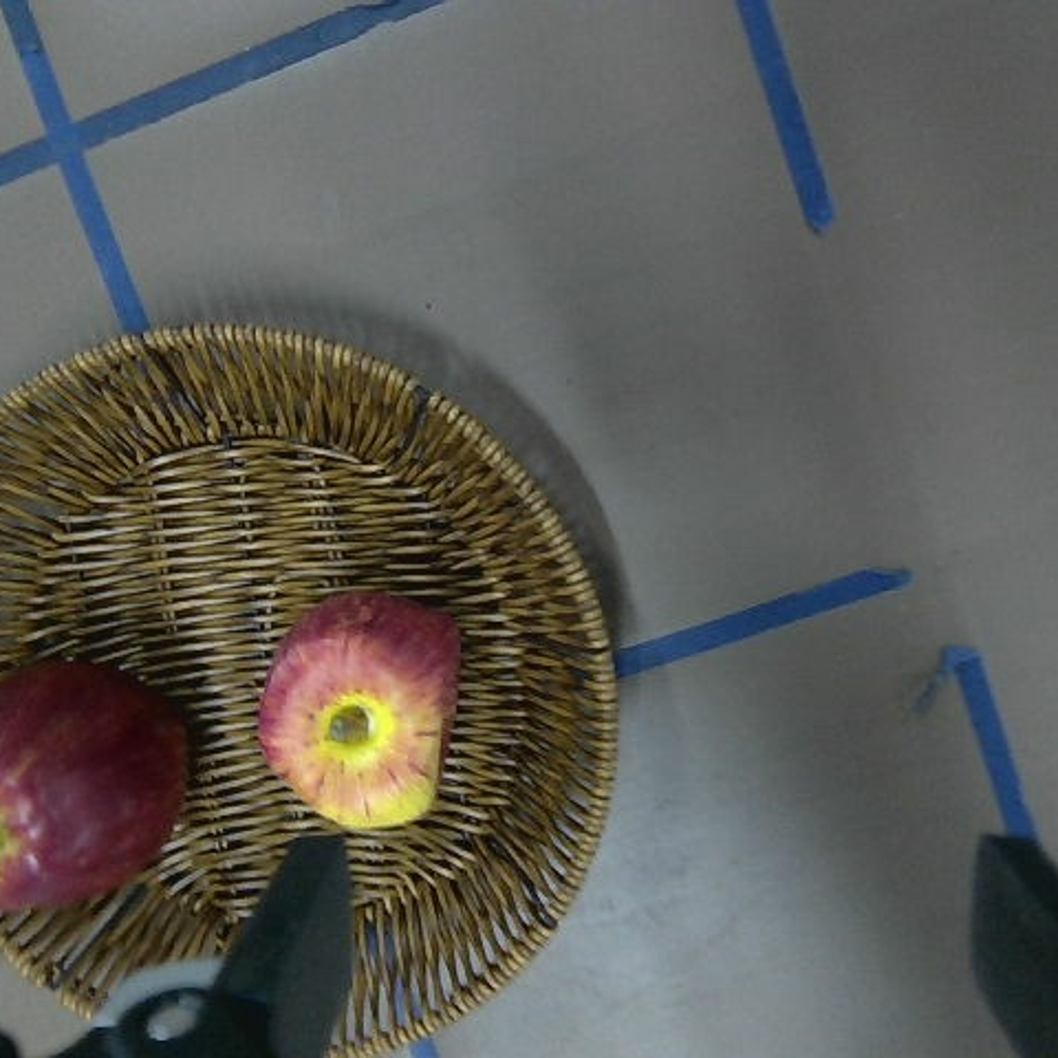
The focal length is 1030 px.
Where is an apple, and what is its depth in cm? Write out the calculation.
Pixel: (364, 673)
Edge pixels: (331, 819), (387, 594)
Apparent size = √((387 − 331)² + (819 − 594)²) = 232 px
True size ≈ 7.0 cm
Distance from the camera = focal length × true size ÷ apparent size = 1030 × 7.0 ÷ 232 = 31.1 cm
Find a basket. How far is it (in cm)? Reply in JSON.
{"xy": [184, 486], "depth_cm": 36.8}
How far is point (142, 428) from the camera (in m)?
0.357
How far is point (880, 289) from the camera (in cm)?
34.5
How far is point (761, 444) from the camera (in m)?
0.356
